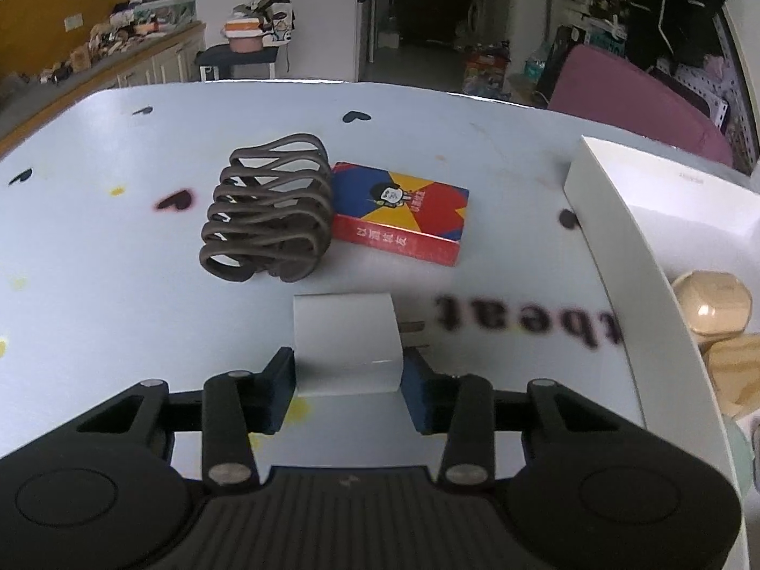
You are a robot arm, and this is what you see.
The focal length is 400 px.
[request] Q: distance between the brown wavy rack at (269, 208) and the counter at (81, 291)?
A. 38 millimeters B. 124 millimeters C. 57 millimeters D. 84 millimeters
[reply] B
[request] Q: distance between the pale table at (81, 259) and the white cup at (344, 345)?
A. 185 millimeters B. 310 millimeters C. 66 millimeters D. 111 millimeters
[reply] A
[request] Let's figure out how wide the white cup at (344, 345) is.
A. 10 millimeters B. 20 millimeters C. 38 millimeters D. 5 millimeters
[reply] C
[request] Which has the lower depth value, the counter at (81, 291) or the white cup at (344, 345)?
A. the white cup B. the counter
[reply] A
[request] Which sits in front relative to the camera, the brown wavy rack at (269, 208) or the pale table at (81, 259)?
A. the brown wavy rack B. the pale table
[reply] A
